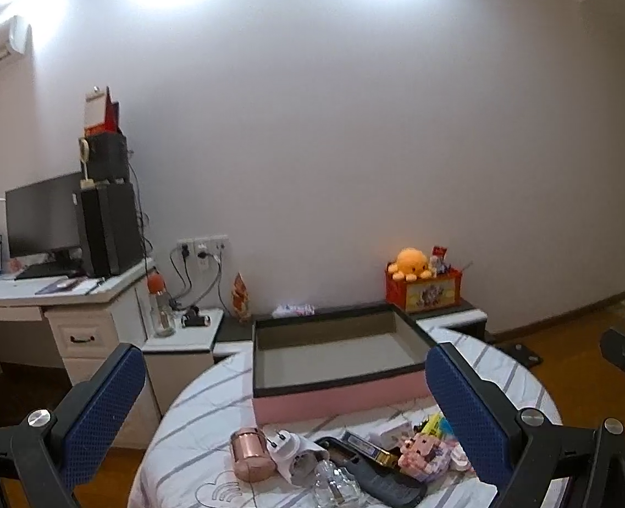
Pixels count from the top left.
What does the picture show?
A robot's gripper fingers reach over a cloth-covered table holding an open box and assorted small items, with a computer desk against the wall behind.

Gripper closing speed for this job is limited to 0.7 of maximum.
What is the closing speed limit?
0.7 of maximum

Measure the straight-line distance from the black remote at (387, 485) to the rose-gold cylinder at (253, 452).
Straight line: 148 millimetres.

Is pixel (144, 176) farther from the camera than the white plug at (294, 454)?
Yes.

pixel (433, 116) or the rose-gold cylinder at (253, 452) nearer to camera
The rose-gold cylinder at (253, 452) sits closer.

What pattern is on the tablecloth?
Grey stripes on white

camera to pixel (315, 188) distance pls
Maybe 1534 millimetres.

